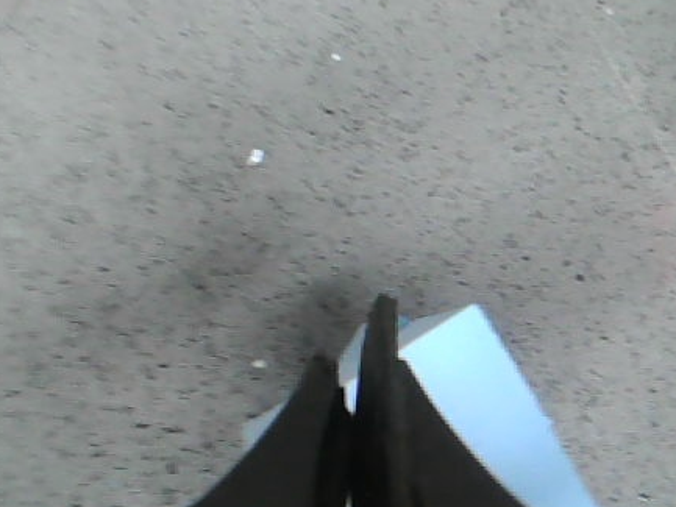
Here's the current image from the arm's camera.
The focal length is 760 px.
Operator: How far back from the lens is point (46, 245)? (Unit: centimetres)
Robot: 27.9 cm
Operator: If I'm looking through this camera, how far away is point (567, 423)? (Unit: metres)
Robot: 0.294 m
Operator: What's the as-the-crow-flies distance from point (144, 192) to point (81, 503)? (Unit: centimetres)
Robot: 11.0 cm
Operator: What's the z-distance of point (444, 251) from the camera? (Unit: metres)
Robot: 0.298 m
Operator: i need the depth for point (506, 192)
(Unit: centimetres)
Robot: 30.6 cm
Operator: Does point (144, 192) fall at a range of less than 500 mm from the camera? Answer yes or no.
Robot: yes
